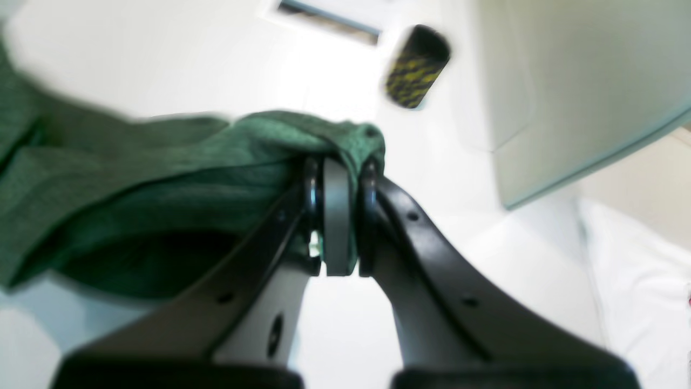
The distance between the lens and the spot at 471,137 is 47.0 centimetres.
distance from the spot at 324,94 to the spot at 581,328 is roughly 46.2 centimetres
Looking through the camera, the spot at 324,94 is about 43.3 centimetres away.
Measured from the camera, the spot at 551,282 is 39.2 centimetres away.
The nearer to the camera, of the spot at 631,158 and the spot at 581,328, is the spot at 581,328.
From the viewpoint of this photo, the spot at 290,95 is 41.7 centimetres away.
